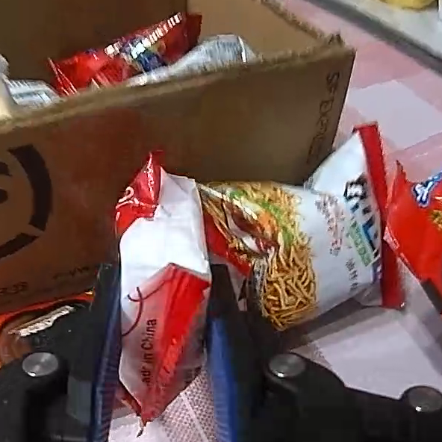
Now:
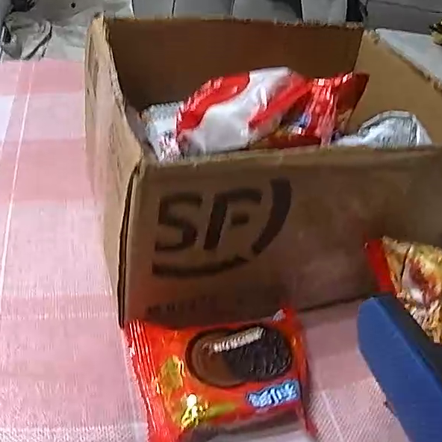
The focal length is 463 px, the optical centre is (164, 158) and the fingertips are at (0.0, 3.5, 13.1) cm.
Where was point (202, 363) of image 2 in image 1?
[8, 350]
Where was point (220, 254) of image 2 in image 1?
[1, 235]
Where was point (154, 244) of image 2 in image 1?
out of view
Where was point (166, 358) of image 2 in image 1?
out of view
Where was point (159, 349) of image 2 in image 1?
out of view
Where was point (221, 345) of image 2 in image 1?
[28, 330]
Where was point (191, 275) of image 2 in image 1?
out of view
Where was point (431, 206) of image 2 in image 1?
[267, 133]
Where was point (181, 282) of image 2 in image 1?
out of view
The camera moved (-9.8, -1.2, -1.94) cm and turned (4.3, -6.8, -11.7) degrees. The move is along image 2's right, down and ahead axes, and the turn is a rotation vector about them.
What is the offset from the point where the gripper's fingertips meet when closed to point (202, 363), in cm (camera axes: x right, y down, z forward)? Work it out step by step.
In image 1: (8, 350)
Lens distortion: too large to triangulate
Depth ≈ 24.1 cm
Right of the camera ≈ 2.2 cm
Down from the camera ≈ 11.5 cm
From the fingertips = (right, down, depth) − fingertips = (2.2, 11.5, 24.1) − (0.0, 3.5, 13.1) = (2.2, 8.0, 11.0) cm
Between the fingers? no
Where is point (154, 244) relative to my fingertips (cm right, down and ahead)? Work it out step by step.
In image 1: out of view, so can't triangulate
Depth ≈ 24.3 cm
Right of the camera = (x − centre x) × depth / focal length = (154 − 164) × 24.3 / 463 = -0.5 cm
Down from the camera = (y − centre y) × depth / focal length = (244 − 158) × 24.3 / 463 = 4.5 cm
From the fingertips = (right, down, depth) − fingertips = (-0.5, 4.5, 24.3) − (0.0, 3.5, 13.1) = (-0.5, 1.0, 11.2) cm
Between the fingers? no
